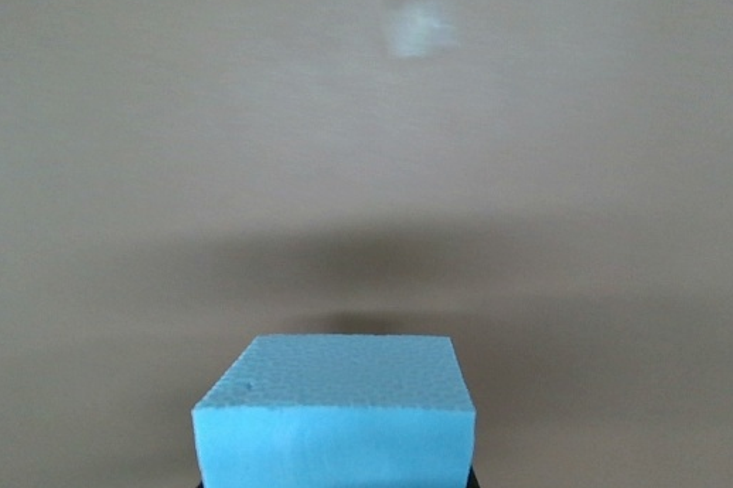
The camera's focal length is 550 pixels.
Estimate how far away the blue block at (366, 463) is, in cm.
12.0
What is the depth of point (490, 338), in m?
0.247
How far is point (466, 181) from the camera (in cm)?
23.3
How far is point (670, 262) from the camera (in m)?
0.240
